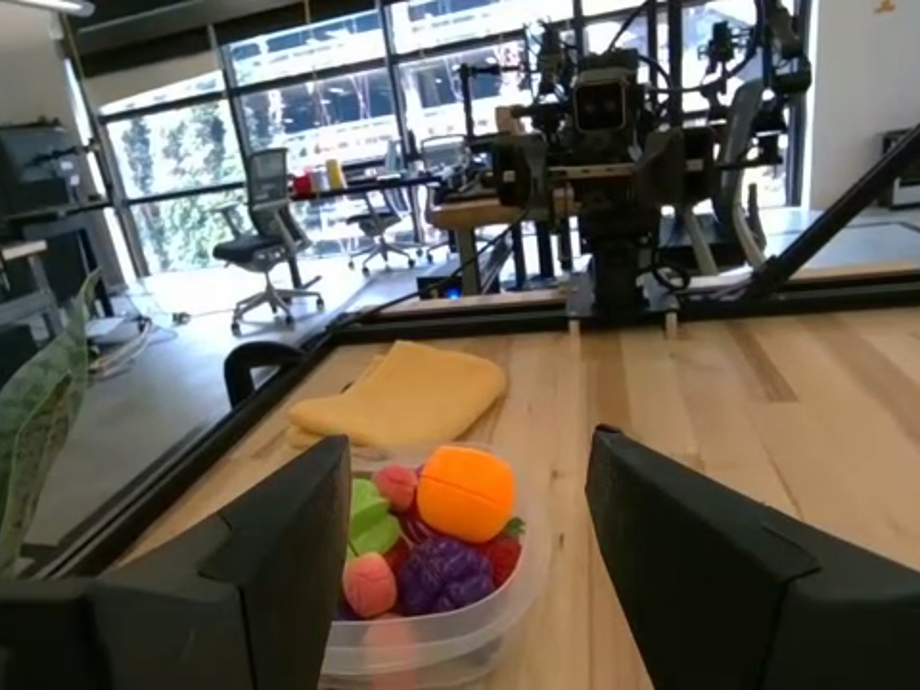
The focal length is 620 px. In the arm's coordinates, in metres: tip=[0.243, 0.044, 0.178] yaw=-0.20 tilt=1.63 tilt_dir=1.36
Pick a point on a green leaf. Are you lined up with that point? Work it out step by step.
Green leaf: at (45, 432)
Going straight down, the gripper lands: below the image
Error right in the image ≈ -0.160 m
Error up in the image ≈ 0.125 m
Image right, in the arm's axes = (cos(yaw), sin(yaw)) = (cos(-0.20), sin(-0.20)) = (0.980, -0.199)
Image up, in the arm's axes = (-sin(yaw), cos(yaw)) = (0.199, 0.980)
Move = error right × image right + error up × image up = -0.160 × (0.980, -0.199) + 0.125 × (0.199, 0.980) = (-0.132, 0.154) m
Goal = tip + move = (0.243, 0.044) + (-0.132, 0.154) = (0.111, 0.198) m
Length of the move = √((-0.132)² + 0.154²) = 0.203 m
Lined up (within 0.02 m)? 0.203 ≥ 0.02, so no
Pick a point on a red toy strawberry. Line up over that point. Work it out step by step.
Red toy strawberry: at (501, 549)
Going straight down, the gripper lands: below the image
Error right in the image ≈ 0.018 m
Error up in the image ≈ 0.186 m
Image right, in the arm's axes = (cos(yaw), sin(yaw)) = (cos(-0.20), sin(-0.20)) = (0.980, -0.199)
Image up, in the arm's axes = (-sin(yaw), cos(yaw)) = (0.199, 0.980)
Move = error right × image right + error up × image up = 0.018 × (0.980, -0.199) + 0.186 × (0.199, 0.980) = (0.055, 0.179) m
Goal = tip + move = (0.243, 0.044) + (0.055, 0.179) = (0.298, 0.223) m
Length of the move = √(0.055² + 0.179²) = 0.187 m
Lined up before moving (within 0.02 m)? 0.187 ≥ 0.02, so no
